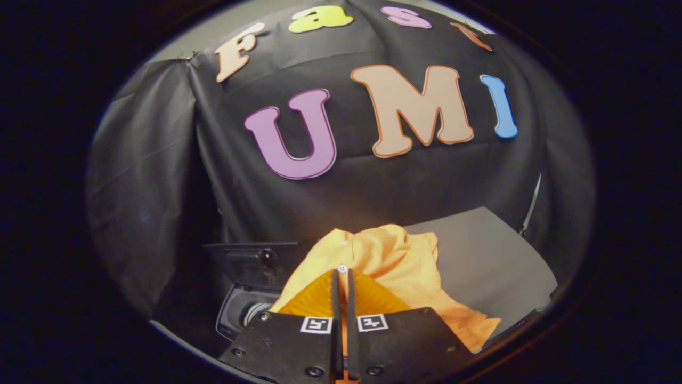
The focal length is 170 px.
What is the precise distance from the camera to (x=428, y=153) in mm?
452

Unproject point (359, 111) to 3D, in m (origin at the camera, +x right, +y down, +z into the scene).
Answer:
(0.037, -0.268, 0.414)

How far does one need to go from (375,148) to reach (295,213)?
1.298 ft

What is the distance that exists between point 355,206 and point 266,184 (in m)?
0.339

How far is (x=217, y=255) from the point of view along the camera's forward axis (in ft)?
1.288

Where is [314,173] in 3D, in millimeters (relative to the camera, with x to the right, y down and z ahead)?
(-100, -96, 553)

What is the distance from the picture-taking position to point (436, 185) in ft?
1.651

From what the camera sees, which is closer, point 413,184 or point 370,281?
point 370,281

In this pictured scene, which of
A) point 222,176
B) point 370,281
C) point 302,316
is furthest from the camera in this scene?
point 222,176

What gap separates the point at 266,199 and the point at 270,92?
447 mm

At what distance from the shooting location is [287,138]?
0.499 meters

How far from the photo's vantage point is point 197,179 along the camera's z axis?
0.466 m

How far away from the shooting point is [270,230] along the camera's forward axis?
2.275ft

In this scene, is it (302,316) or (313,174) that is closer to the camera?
(302,316)

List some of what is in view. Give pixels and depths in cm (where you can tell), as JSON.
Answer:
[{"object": "dark washing machine", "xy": [250, 288], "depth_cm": 45.0}, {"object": "small white button", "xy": [342, 268]}, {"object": "grey bench", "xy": [489, 261]}, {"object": "orange garment", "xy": [391, 261]}]

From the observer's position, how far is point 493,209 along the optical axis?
497mm

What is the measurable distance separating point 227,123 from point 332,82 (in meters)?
0.419

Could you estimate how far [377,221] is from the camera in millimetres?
606
